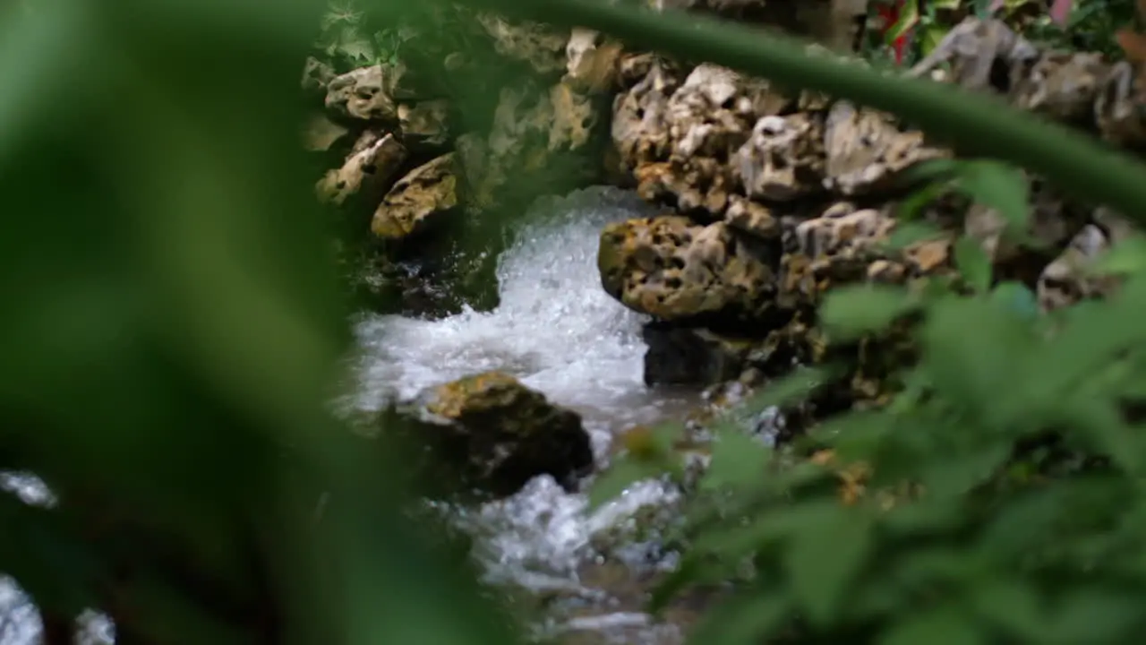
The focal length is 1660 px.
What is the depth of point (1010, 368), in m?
1.341
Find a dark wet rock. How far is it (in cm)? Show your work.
Location: (502, 434)
Edge pixels: (420, 411), (592, 460)
Span in pixels = sqrt((592 - 420)^2 + (460 - 411)^2) = 179 px
True span ≈ 30.0 cm
Distance from the camera = focal length * true span / span in pixels = 1660 * 30.0 / 179 = 278.2 cm
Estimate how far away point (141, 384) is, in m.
1.068
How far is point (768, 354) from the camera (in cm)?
307.1
